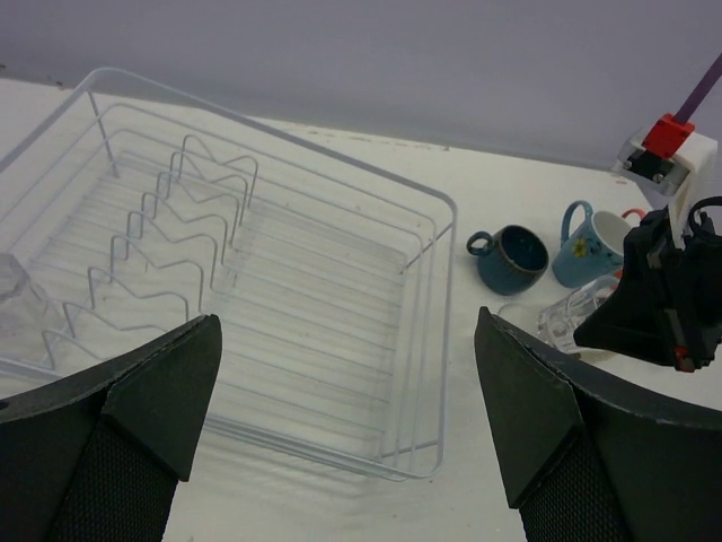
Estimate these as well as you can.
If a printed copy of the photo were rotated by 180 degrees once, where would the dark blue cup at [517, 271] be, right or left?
Left.
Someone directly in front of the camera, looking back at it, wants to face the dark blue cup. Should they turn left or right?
Left.
